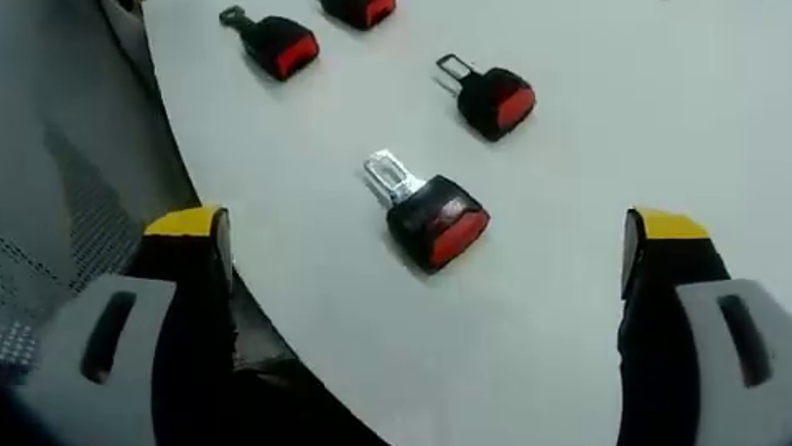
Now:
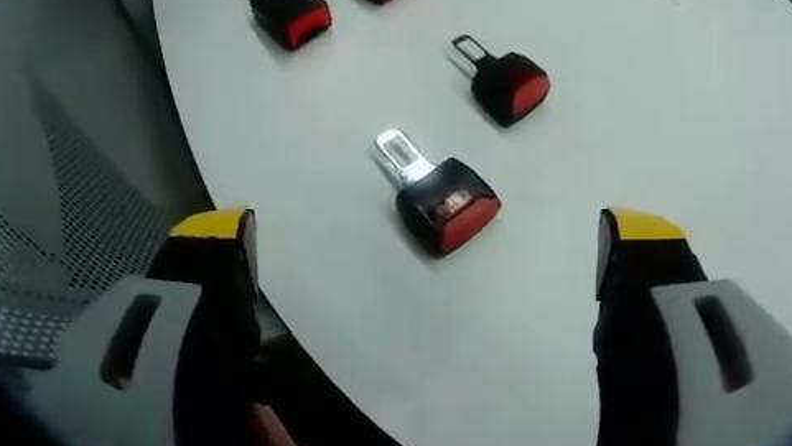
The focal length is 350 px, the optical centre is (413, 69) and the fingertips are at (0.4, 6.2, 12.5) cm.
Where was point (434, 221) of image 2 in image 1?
[424, 238]
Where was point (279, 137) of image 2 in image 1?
[273, 166]
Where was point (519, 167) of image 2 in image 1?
[509, 178]
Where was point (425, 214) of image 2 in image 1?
[415, 231]
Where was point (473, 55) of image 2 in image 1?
[458, 73]
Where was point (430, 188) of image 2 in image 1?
[419, 205]
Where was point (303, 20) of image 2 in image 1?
[292, 51]
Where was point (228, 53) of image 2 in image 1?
[222, 87]
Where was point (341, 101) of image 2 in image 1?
[331, 127]
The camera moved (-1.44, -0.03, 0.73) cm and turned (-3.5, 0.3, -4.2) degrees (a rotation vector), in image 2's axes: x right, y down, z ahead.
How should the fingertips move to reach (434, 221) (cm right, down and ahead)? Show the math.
Same point in image 1: (424, 238)
Lens distortion: too large to triangulate
Estimated depth: about 19.0 cm
Right of the camera: about 1.2 cm
Down from the camera: about 8.9 cm
From the fingertips = (right, down, depth) - fingertips = (1.2, 8.9, 19.0) - (0.4, 6.2, 12.5) = (0.8, 2.7, 6.5) cm
Is that point where the fingertips would close? no
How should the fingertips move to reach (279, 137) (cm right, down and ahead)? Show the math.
Same point in image 1: (273, 166)
Lens distortion: too large to triangulate
Estimated depth: about 24.8 cm
Right of the camera: about -10.1 cm
Down from the camera: about 5.2 cm
From the fingertips = (right, down, depth) - fingertips = (-10.1, 5.2, 24.8) - (0.4, 6.2, 12.5) = (-10.5, -1.0, 12.3) cm
Is that point where the fingertips would close? no
